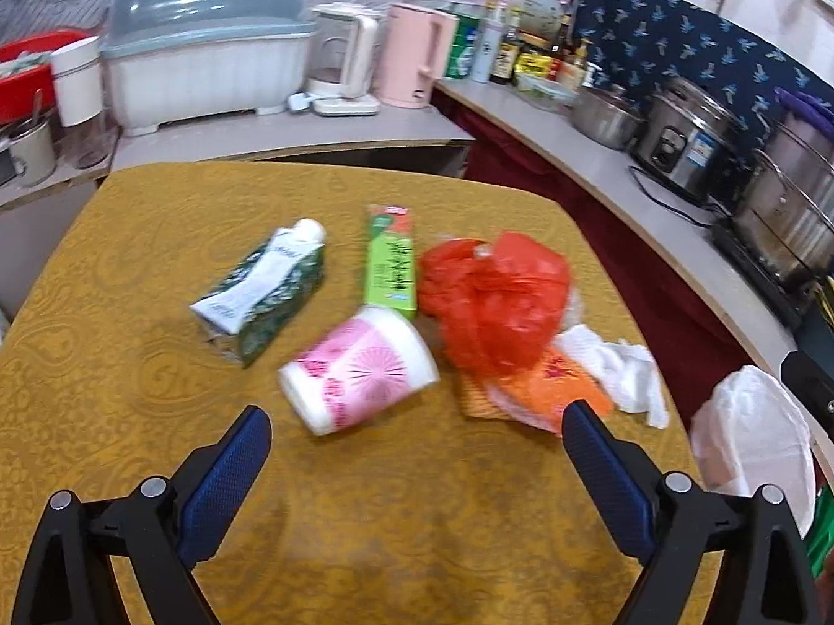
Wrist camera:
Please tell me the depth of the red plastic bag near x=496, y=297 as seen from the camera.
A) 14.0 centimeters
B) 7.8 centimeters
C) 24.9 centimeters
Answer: C)
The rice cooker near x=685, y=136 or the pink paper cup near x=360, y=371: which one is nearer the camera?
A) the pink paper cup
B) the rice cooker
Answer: A)
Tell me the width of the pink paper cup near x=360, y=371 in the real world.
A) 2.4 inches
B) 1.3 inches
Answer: A)
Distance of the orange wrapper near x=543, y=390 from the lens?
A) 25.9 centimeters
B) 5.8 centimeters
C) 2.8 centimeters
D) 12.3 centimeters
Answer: A)
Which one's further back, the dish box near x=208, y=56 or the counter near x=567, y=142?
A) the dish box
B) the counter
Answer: B)
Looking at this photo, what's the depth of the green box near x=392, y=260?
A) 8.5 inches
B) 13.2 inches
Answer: B)
